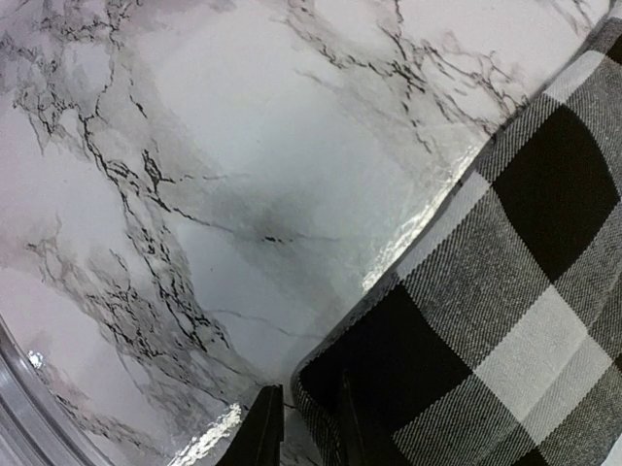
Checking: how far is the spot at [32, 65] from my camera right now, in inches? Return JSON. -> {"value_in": 4.6}
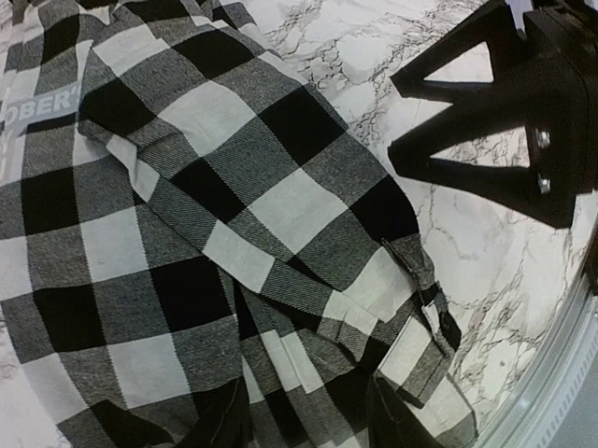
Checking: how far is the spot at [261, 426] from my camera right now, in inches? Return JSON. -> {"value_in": 6.1}
